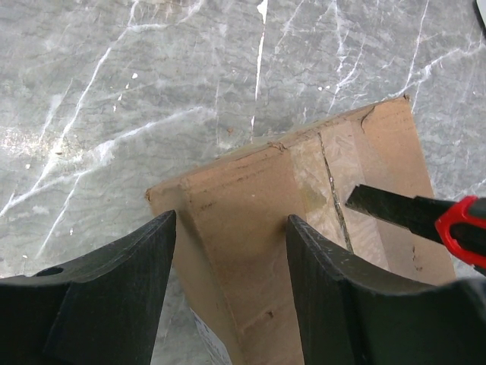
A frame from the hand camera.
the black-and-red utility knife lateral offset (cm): right by 10
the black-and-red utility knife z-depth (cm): 13
